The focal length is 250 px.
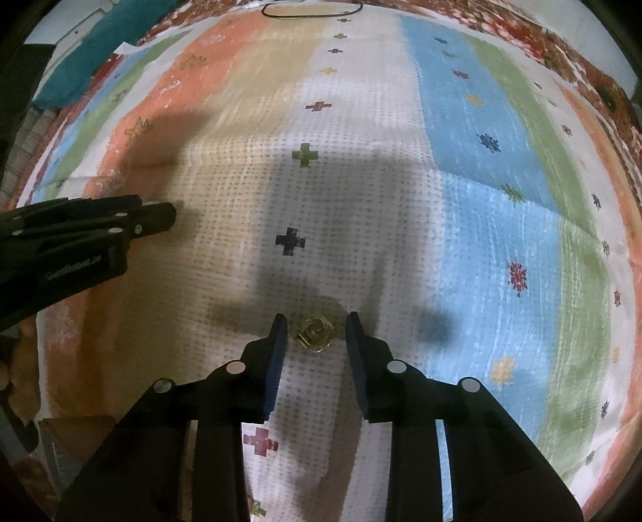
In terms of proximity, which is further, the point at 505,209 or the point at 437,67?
the point at 437,67

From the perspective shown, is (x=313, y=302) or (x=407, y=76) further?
(x=407, y=76)

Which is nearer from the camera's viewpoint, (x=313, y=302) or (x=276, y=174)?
(x=313, y=302)

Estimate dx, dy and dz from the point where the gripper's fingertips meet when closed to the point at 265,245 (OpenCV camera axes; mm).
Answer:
(-31, -46, 5)

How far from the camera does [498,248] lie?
120mm

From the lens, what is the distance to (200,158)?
0.154 metres

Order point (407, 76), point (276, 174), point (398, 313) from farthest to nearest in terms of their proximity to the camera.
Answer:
1. point (407, 76)
2. point (276, 174)
3. point (398, 313)

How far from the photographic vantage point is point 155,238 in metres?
0.141

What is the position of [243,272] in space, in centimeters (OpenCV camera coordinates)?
(-4.2, 0.5, 13.1)

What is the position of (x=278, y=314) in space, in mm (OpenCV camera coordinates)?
(-20, 25, 116)

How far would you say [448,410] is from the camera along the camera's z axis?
0.199ft

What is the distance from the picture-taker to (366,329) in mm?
118

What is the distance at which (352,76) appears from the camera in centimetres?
17.3

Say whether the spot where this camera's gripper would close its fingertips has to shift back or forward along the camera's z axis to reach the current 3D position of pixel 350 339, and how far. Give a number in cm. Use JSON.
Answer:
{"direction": "back", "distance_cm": 2.8}

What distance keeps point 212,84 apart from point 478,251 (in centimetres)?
27.1

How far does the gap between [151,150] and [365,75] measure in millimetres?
202

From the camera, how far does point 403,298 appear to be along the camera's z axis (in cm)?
11.9

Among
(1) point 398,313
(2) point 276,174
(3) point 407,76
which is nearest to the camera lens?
(1) point 398,313

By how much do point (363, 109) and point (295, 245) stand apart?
0.388 feet

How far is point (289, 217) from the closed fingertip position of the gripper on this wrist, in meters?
0.065

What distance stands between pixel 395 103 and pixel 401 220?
4.29 inches

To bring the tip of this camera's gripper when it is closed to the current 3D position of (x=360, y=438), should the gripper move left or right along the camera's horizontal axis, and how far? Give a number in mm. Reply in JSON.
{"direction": "right", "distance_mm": 19}

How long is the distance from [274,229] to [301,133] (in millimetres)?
72

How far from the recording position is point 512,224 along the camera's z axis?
4.86 inches

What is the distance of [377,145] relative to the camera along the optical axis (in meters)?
0.143

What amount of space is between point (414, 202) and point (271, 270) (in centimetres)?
8.7

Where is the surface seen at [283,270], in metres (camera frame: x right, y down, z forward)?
(-0.019, 0.004, 0.130)
